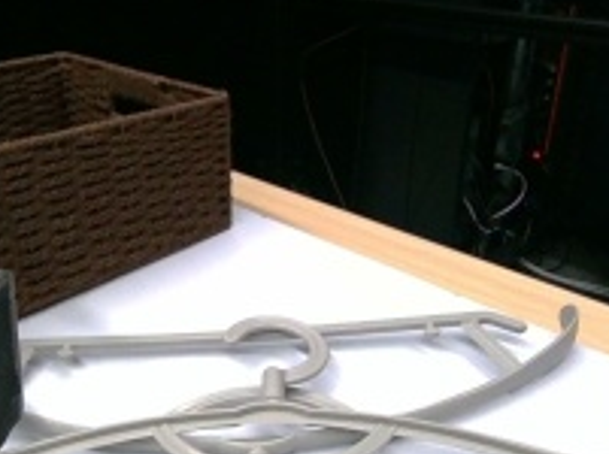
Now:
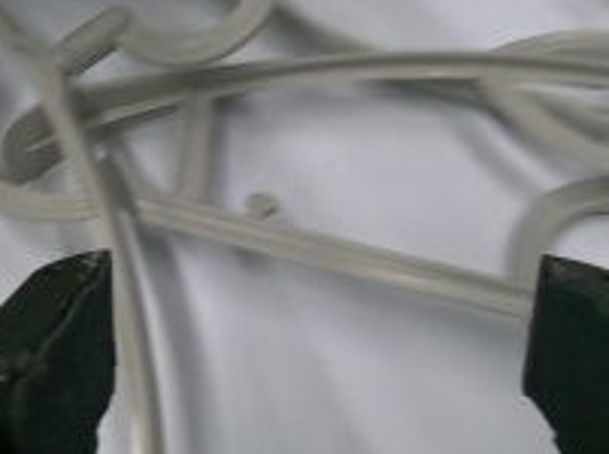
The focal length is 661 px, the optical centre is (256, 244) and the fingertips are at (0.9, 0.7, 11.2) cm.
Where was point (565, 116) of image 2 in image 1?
[215, 449]
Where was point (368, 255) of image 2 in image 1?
out of view
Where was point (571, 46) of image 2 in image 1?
[216, 402]
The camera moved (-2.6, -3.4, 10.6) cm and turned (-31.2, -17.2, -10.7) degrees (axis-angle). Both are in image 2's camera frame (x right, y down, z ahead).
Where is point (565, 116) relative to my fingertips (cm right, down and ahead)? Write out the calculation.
Same point in image 1: (215, 449)
Lens distortion: small
Corrected for the turn = (215, 449) rotated by (31.2, 17.2, 10.7) degrees = (416, 88)
Shift in x = 416 - 565 = -149 px
Pixels from centre = 416 - 256 = 160 px
Depth = (focal length * move right - pixels from centre * move ahead) / shift = (661 * (-2.6) - 160 * 10.6) / (-149) = (-1718.6 - 1696) / (-149) = -3414.6 / (-149) = 22.9 cm
Right of the camera = (x - centre x) * depth / focal length = (565 - 256) * 22.9 / 661 = 10.7 cm
Down from the camera = (y - centre y) * depth / focal length = (116 - 244) * 22.9 / 661 = -4.4 cm
Offset = (right, down, depth) - fingertips = (10.7, -4.4, 22.9) - (0.9, 0.7, 11.2) = (9.8, -5.1, 11.7) cm
If I closed now, would that point be between the fingertips? no
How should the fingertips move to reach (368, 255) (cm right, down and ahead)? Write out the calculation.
Same point in image 1: out of view, so can't triangulate
Depth ≈ 20.5 cm
Right of the camera = (x - centre x) * depth / focal length = (368 - 256) * 20.5 / 661 = 3.5 cm
Down from the camera = (y - centre y) * depth / focal length = (255 - 244) * 20.5 / 661 = 0.3 cm
Offset = (right, down, depth) - fingertips = (3.5, 0.3, 20.5) - (0.9, 0.7, 11.2) = (2.6, -0.4, 9.3) cm
If I closed now, would that point be between the fingertips? no
